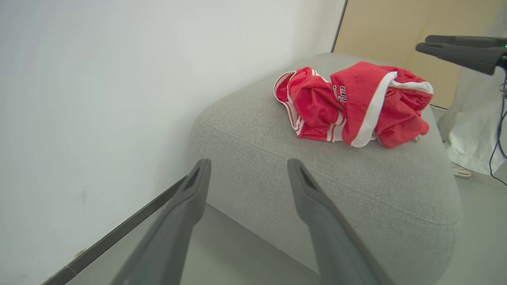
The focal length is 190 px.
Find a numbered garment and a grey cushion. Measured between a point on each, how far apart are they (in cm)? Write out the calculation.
Numbered garment: at (361, 108), depth ≈ 28.6 cm
Grey cushion: at (389, 186), depth ≈ 30.3 cm
Difference in the image plane ≈ 13.4 cm
Depth difference = 30.3 - 28.6 = 1.7 cm
Total distance = √(difference in the image plane² + depth difference²) = √(13.4² + 1.7²) = 13.5 cm
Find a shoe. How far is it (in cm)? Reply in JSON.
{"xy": [462, 172], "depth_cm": 87.0}
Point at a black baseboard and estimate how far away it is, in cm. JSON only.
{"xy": [90, 254], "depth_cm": 50.5}
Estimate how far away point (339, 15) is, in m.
1.56
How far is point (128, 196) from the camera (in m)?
0.55
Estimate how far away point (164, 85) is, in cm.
49.7
